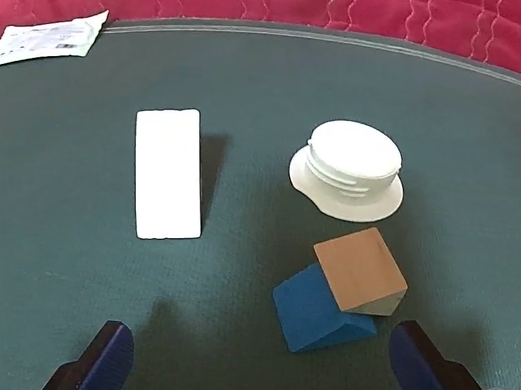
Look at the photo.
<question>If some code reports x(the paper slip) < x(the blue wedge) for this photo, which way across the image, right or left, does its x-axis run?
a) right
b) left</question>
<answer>a</answer>
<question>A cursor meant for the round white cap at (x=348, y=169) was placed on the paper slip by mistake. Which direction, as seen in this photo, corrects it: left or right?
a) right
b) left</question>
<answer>a</answer>
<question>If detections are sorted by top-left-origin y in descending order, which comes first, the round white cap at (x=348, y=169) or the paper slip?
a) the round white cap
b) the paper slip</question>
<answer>a</answer>
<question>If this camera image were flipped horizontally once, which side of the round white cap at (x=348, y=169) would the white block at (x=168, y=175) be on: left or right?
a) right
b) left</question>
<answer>a</answer>
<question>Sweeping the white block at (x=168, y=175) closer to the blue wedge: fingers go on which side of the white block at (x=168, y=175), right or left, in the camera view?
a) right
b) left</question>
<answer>b</answer>
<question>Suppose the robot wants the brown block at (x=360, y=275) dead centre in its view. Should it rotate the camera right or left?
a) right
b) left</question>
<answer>a</answer>
